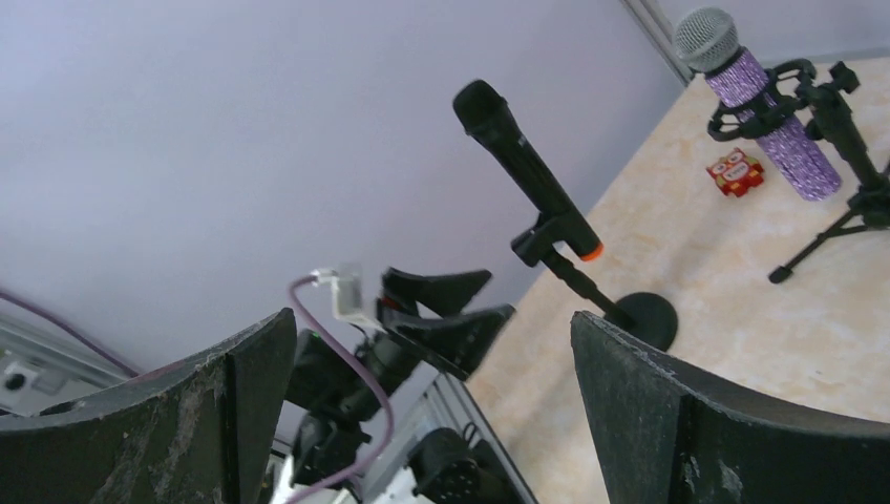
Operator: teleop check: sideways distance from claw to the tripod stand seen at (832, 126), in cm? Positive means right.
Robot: +32.8
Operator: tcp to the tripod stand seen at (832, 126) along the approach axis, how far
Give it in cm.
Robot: 24.3
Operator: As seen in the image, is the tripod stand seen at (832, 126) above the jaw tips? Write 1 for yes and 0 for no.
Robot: 1
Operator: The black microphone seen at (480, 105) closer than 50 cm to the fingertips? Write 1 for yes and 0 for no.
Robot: 1
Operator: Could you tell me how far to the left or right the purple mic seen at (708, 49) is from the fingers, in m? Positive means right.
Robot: +0.244
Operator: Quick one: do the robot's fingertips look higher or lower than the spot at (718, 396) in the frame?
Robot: higher
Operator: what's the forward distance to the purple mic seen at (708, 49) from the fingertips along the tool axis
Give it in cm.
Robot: 32.5
